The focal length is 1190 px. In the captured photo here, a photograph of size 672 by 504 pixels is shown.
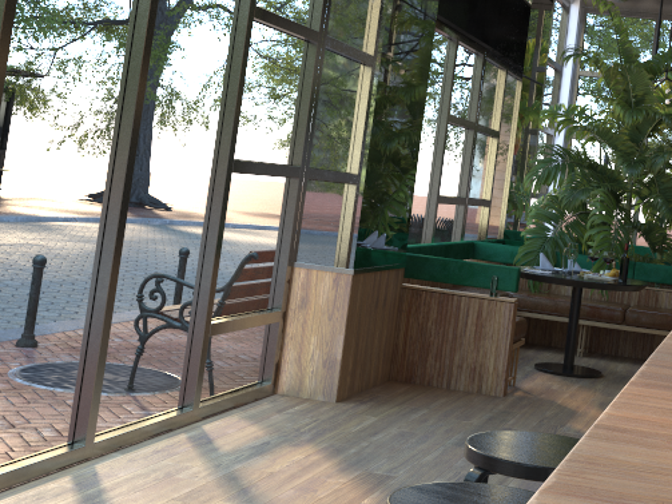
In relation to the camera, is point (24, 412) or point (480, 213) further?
point (480, 213)

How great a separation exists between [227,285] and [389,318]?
63.8 inches

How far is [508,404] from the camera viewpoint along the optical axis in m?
7.65

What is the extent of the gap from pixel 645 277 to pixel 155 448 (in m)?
5.77

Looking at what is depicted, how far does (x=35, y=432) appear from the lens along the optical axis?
17.1 ft

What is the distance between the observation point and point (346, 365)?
24.0ft

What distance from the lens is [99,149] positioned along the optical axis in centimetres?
528

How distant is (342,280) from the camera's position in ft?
23.6

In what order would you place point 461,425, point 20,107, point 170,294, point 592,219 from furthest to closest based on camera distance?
point 592,219, point 461,425, point 170,294, point 20,107

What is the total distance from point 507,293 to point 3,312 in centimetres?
600

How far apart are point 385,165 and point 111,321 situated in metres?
2.46

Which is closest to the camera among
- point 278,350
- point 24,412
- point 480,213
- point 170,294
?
point 24,412

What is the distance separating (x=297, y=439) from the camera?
6207mm

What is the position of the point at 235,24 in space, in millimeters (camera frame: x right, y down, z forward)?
(-519, -1176, 6252)

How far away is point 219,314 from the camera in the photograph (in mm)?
6625

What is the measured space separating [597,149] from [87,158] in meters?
10.5

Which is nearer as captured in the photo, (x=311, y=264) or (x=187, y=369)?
(x=187, y=369)

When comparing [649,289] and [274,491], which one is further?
[649,289]

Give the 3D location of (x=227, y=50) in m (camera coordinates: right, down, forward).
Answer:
(-0.55, -1.04, 6.21)

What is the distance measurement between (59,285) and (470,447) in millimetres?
2577

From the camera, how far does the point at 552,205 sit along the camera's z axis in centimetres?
1080

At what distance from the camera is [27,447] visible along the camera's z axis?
518 centimetres

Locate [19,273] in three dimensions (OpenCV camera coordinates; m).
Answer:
(-1.19, 0.07, 4.92)
